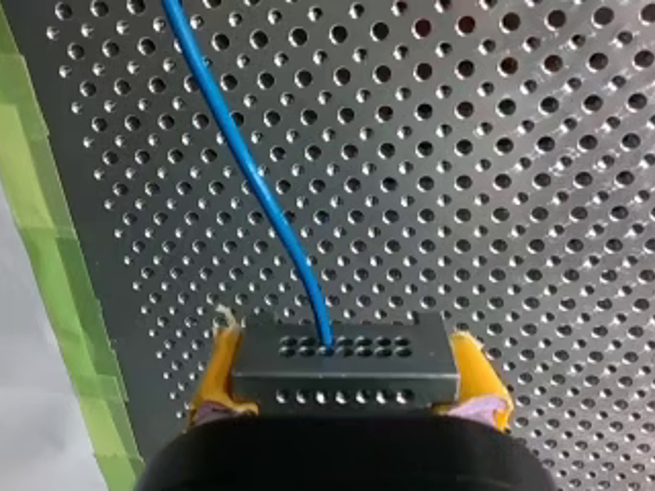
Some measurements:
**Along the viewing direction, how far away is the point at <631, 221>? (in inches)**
13.0 inches

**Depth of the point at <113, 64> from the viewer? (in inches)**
13.0 inches

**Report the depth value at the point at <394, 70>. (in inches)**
12.1 inches

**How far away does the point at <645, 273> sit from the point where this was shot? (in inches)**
13.7 inches

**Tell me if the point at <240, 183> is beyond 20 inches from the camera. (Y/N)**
N

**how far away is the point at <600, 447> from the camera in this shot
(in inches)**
16.5 inches

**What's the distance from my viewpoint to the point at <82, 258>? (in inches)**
16.0 inches

